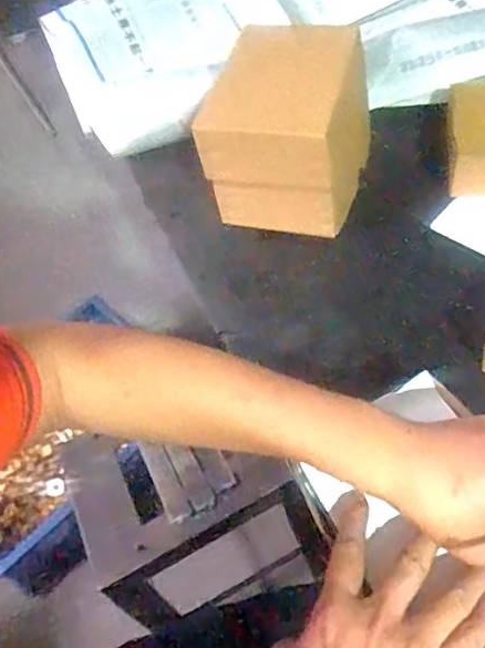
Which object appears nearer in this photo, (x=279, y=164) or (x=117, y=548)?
(x=279, y=164)

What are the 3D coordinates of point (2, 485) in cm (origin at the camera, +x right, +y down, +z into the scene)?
(-38.3, 25.6, 109.3)

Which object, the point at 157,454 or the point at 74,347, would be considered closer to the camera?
the point at 74,347

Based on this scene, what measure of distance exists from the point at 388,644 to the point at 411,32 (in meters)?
0.590

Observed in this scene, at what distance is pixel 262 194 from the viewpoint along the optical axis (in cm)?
56.2

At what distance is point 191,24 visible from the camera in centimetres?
80.5

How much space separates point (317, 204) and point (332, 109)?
0.303 ft

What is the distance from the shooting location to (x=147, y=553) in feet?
2.288

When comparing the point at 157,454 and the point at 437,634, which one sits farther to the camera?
the point at 157,454

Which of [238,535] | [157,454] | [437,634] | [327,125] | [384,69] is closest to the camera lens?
[437,634]

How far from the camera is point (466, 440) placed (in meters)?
0.330

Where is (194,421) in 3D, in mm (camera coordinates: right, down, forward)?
(-26, 53, 362)

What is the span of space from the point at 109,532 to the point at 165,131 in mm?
441

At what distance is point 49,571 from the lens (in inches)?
41.43

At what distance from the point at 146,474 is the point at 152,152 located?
36.5 cm

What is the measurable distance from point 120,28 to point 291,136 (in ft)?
1.319

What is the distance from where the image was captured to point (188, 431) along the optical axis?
0.367 m

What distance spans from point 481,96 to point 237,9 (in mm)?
361

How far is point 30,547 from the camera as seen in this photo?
988 mm

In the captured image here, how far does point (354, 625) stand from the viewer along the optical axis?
1.075 ft

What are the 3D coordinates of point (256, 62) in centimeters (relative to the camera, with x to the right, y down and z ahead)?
(1.3, -23.4, 53.4)

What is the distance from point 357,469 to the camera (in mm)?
333

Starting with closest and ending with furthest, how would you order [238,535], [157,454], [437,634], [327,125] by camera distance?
[437,634] < [327,125] < [157,454] < [238,535]
